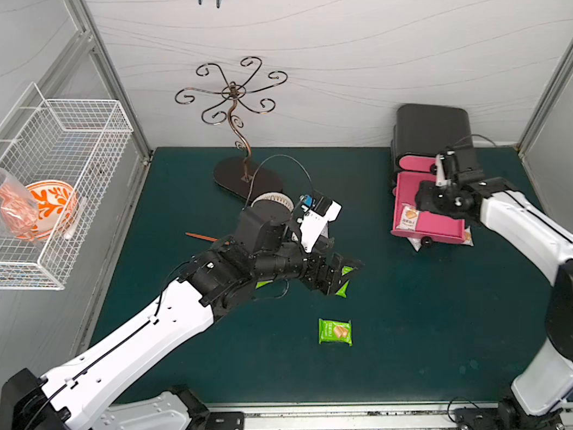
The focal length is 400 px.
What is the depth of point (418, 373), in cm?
82.4
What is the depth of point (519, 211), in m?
0.602
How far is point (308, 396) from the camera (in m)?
0.802
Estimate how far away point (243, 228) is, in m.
0.547
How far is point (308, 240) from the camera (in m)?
0.632
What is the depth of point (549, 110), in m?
1.139
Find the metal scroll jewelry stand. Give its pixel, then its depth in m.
(244, 175), 1.140 m
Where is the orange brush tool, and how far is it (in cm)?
(218, 241), 57.7 cm
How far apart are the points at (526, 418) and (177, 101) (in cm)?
89.4
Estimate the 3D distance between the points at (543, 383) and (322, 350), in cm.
42.6
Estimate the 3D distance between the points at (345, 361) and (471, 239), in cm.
44.7
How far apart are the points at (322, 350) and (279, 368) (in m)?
0.098
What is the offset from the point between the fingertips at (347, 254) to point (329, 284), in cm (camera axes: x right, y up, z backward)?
-3.4, -3.0, 9.1
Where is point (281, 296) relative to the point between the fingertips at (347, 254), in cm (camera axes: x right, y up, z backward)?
-11.2, -5.7, 5.9
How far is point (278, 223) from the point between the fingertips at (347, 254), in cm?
20.5
